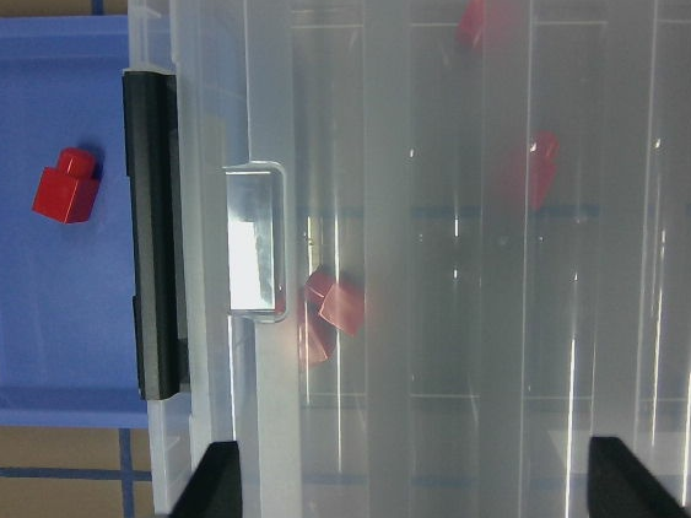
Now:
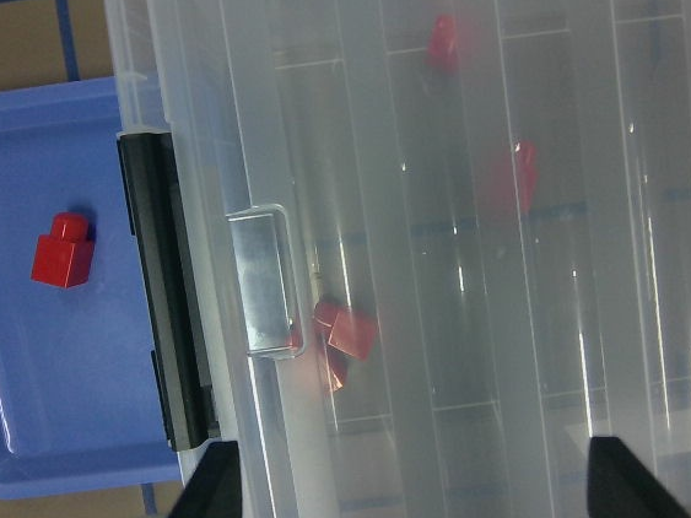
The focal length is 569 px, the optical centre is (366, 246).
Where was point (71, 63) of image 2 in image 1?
out of view
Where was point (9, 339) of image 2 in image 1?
[6, 267]
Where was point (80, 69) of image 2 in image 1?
[105, 3]
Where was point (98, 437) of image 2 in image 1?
[82, 376]
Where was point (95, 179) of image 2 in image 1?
[107, 118]
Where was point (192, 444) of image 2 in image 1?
[161, 395]
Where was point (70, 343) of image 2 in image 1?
[65, 279]
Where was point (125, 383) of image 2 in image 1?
[115, 327]
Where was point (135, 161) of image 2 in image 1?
[137, 100]
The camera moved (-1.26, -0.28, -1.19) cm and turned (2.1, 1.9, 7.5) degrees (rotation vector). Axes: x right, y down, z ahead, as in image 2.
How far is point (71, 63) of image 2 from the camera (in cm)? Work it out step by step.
Match in image 1: out of view, so can't triangulate
Estimated depth ~ 46.4 cm
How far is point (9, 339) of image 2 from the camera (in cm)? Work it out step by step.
Match in image 1: (6, 267)
Lens distortion: small
Corrected for the turn = (6, 267) rotated by (-2.1, -1.9, -7.5) degrees = (-15, 338)
Disparity in x = -15 - 9 = -24 px
Pixels from centre = -15 - 366 = -381 px
Depth = (focal length * move right - pixels from centre * move ahead) / disparity = (569 * (-1.26) - (-381) * (-1.19)) / (-24) = (-716.94 - 453.39) / (-24) = -1170.33 / (-24) = 48.8 cm
